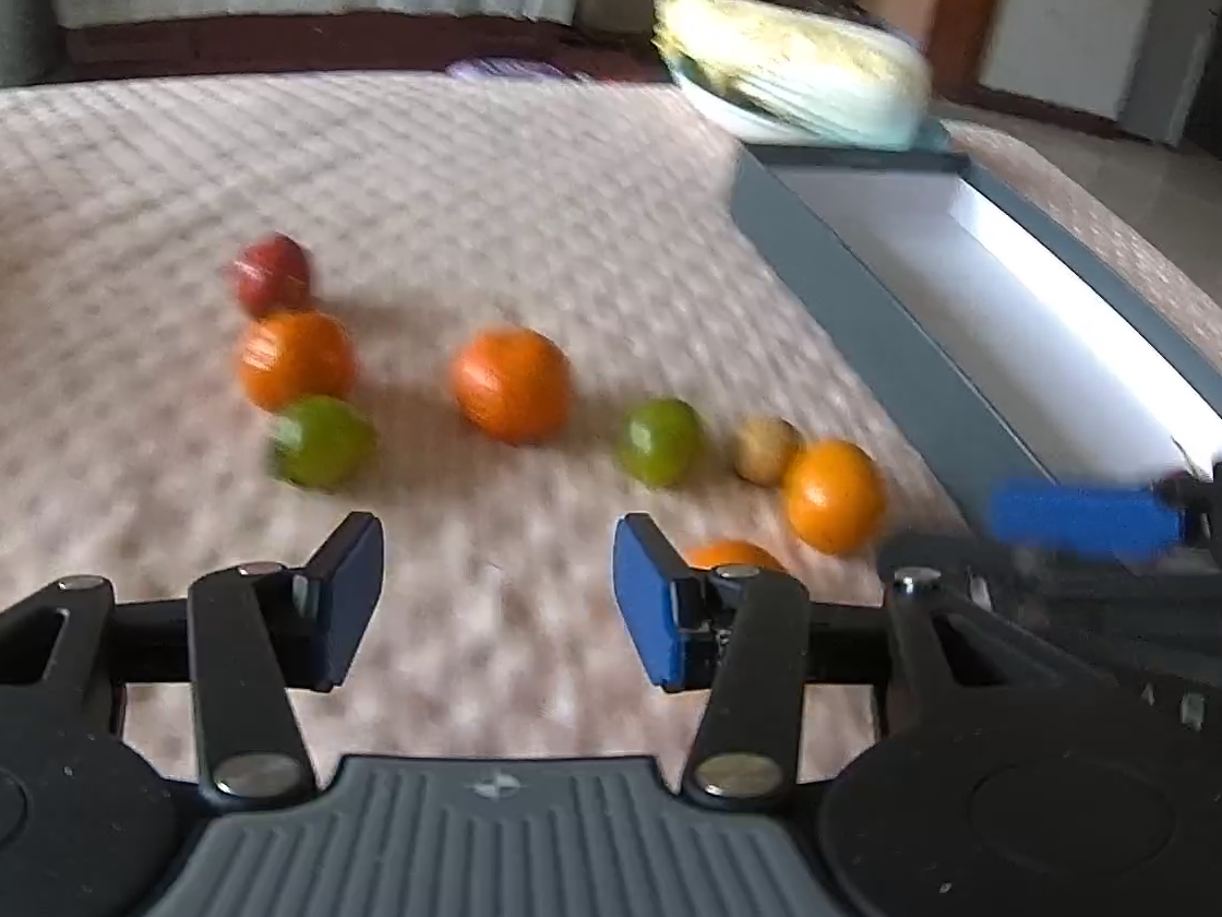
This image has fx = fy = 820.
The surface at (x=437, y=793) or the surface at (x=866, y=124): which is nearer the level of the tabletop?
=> surface at (x=866, y=124)
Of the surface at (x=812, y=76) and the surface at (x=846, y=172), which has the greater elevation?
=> surface at (x=812, y=76)
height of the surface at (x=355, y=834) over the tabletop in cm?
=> 13
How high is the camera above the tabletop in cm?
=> 19
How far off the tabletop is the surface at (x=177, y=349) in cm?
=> 0
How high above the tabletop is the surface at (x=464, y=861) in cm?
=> 13
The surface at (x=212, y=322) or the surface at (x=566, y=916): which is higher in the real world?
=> surface at (x=566, y=916)
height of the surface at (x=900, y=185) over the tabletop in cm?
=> 2
